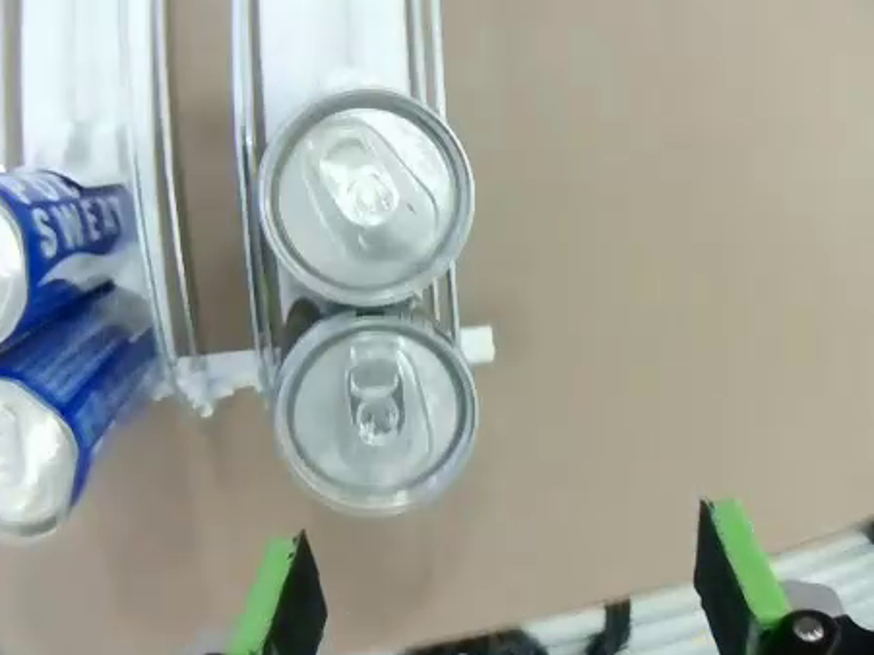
**Question:** If a flashlight at the blue can seen at <30, 415> were aimed straight at the silver-topped can seen at <378, 405>, which way across the photo would its beam point, left or right?
**Answer:** Right

**Question:** If this photo were printed on clear film and viewed from the back, would the silver-topped can seen at <378, 405> be on the right or left of the blue can seen at <30, 415>?
**Answer:** Left

